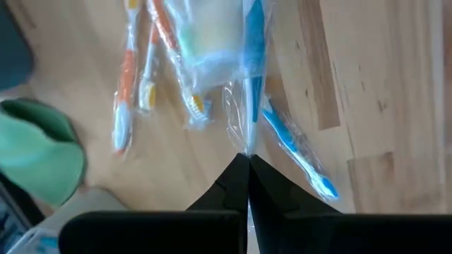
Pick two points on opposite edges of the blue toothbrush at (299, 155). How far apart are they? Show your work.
True span ~ 12.2 cm
Opposite edges: (262, 105), (333, 199)
Apparent span = sqrt((333 - 262)**2 + (199 - 105)**2) = 118 px
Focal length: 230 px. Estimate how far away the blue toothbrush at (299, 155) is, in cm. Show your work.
Distance = focal length * true span / apparent span = 230 * 12.2 / 118 = 23.8 cm
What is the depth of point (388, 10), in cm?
18.3
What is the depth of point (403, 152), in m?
0.221
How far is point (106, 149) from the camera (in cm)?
26.9
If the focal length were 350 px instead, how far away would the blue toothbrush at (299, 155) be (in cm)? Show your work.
Distance = focal length * true span / apparent span = 350 * 12.2 / 118 = 36.2 cm
